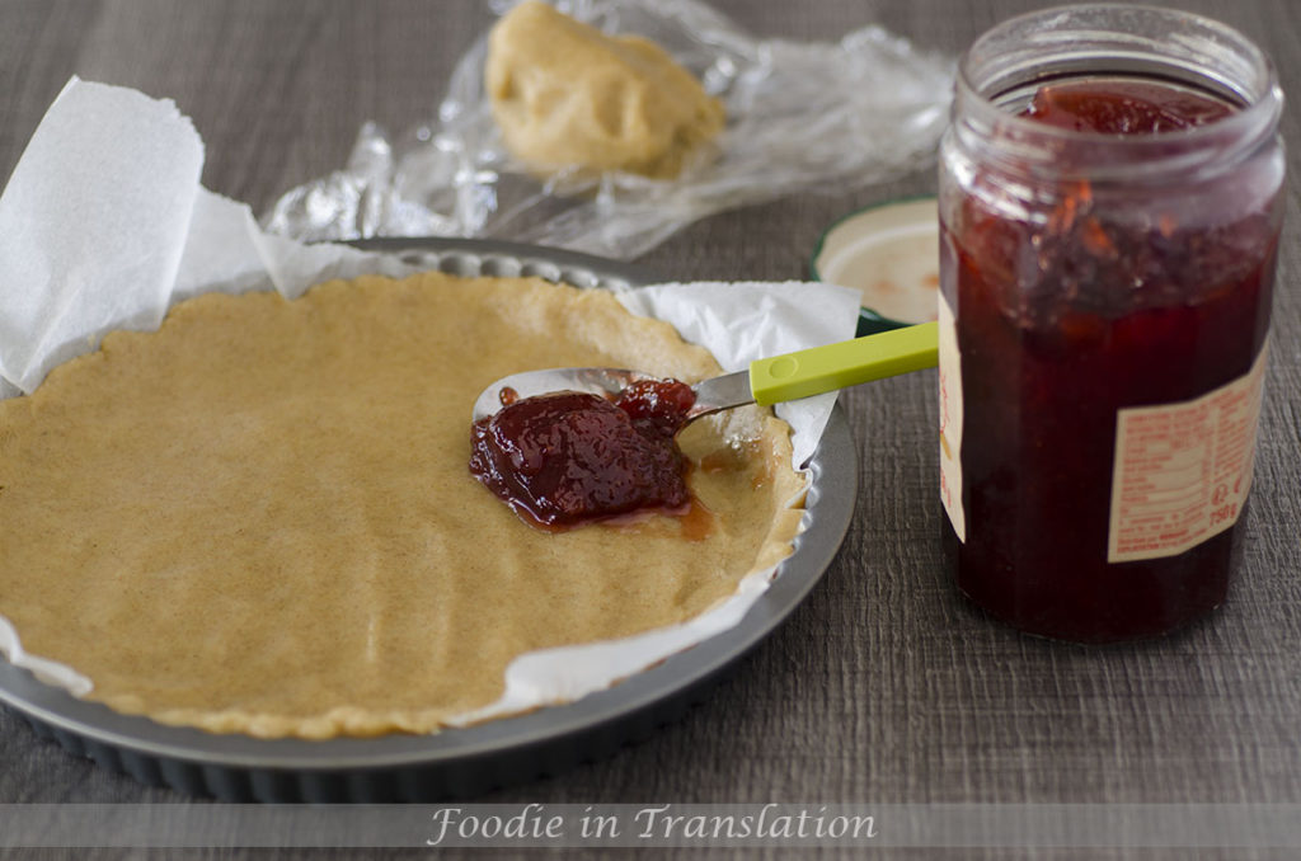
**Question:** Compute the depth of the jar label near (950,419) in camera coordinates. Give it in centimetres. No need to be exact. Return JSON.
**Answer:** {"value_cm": 54}

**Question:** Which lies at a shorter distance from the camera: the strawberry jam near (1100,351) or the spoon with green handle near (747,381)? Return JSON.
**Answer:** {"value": "strawberry jam"}

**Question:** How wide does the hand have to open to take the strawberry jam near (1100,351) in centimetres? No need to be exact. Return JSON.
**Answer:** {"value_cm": 7}

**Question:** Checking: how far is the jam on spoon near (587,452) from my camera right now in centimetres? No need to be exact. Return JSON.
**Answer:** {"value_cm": 58}

